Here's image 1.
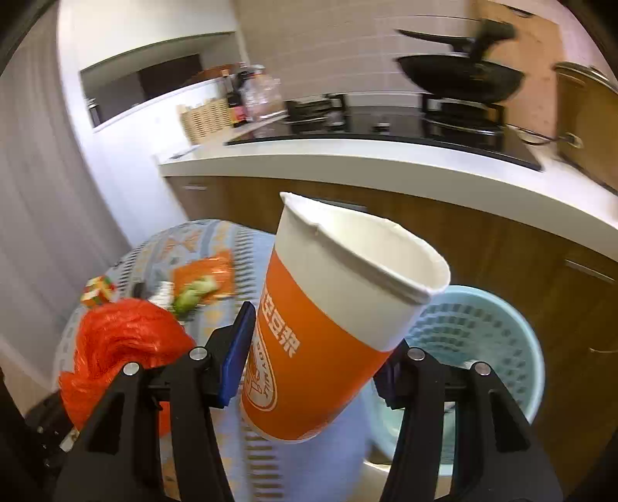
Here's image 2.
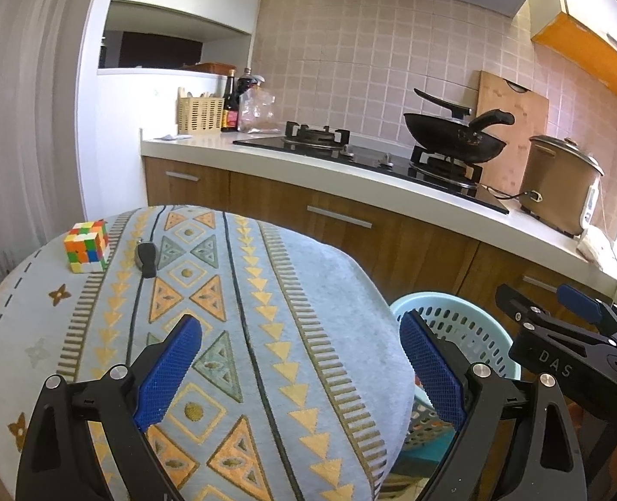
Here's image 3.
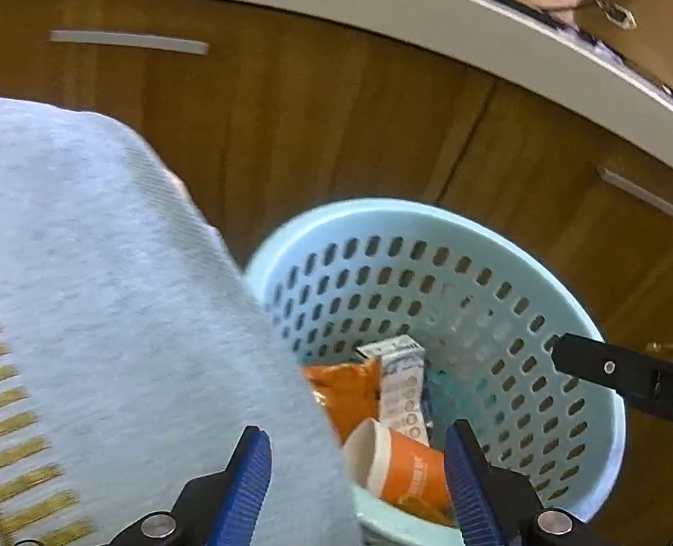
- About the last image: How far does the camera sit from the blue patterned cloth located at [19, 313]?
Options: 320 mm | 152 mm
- 152 mm
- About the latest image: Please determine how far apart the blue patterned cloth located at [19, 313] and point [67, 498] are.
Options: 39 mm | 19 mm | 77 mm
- 77 mm
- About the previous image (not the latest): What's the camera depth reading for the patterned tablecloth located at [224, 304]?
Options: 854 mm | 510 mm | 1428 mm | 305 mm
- 305 mm
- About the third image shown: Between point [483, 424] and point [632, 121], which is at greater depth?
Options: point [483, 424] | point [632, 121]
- point [483, 424]
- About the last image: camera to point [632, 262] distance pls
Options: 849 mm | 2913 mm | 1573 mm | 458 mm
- 458 mm
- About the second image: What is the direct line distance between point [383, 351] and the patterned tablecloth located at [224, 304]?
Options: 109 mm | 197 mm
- 197 mm
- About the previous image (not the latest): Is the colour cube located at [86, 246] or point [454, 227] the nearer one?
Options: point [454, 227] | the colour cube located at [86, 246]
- the colour cube located at [86, 246]
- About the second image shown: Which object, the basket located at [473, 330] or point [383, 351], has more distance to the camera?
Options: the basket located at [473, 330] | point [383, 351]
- the basket located at [473, 330]
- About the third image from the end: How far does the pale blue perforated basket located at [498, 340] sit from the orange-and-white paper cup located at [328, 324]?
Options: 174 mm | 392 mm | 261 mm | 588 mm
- 392 mm
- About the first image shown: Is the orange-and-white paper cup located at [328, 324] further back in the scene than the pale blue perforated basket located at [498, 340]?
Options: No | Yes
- No
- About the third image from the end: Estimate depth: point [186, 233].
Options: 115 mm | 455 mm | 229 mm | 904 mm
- 455 mm
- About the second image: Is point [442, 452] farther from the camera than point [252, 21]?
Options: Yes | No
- No
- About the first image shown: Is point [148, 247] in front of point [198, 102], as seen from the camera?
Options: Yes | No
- Yes
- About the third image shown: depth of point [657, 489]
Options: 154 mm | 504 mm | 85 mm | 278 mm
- 504 mm
